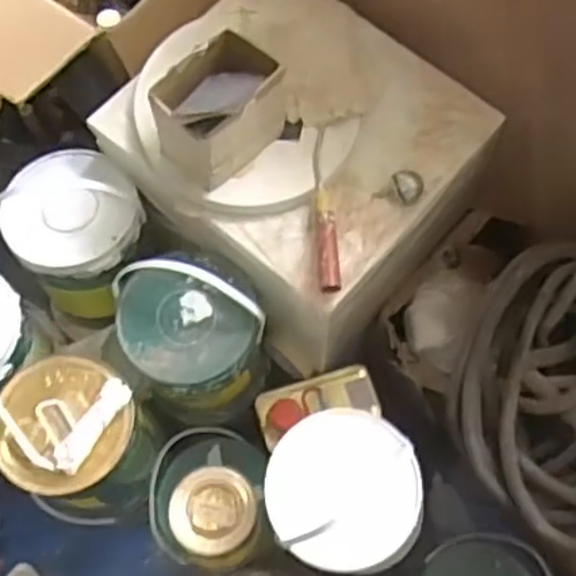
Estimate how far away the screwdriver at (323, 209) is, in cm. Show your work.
Edge pixels: (318, 129), (331, 293)
Actual size parallel to the image plane ≈ 19.8 cm
Size in pixels = √((331 − 318)² + (293 − 129)²) = 165 px
Focal length ≈ 790 px
Depth = focal length × actual size ÷ size in pixels = 790 × 19.8 ÷ 165 = 94.8 cm
